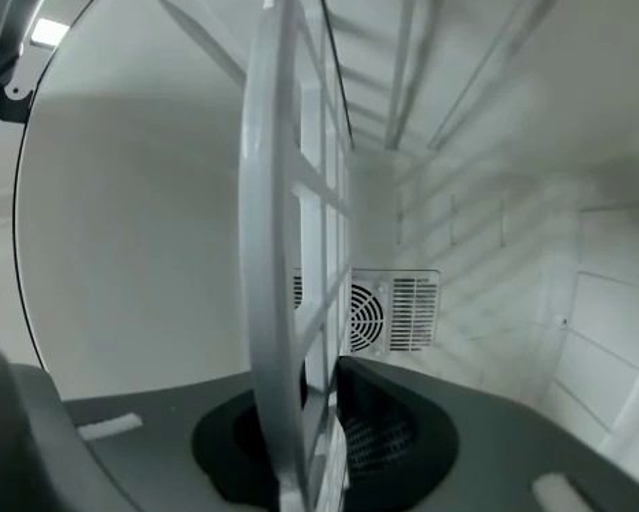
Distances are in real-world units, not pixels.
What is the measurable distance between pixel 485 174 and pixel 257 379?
0.269m

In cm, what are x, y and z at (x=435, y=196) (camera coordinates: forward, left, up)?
(19.9, -12.4, 6.5)

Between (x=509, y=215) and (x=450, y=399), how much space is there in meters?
0.232

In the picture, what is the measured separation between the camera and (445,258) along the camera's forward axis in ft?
0.669

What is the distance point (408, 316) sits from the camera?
0.714 ft

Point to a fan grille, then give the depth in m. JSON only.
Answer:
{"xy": [371, 314], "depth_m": 0.223}

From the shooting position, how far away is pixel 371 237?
0.709ft

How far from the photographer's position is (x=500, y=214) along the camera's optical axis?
183mm

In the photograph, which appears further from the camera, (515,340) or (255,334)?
(515,340)

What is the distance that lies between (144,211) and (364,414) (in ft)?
0.781

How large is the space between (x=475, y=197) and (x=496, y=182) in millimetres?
33

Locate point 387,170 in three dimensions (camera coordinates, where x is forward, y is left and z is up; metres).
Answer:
(0.204, -0.072, 0.091)

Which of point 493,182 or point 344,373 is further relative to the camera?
point 493,182

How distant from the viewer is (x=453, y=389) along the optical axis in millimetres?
61

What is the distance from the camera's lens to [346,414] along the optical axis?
9.0 centimetres

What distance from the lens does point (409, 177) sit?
0.661ft

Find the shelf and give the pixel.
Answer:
[288,255]

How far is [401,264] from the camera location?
8.41 inches

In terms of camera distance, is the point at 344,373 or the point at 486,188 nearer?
the point at 344,373
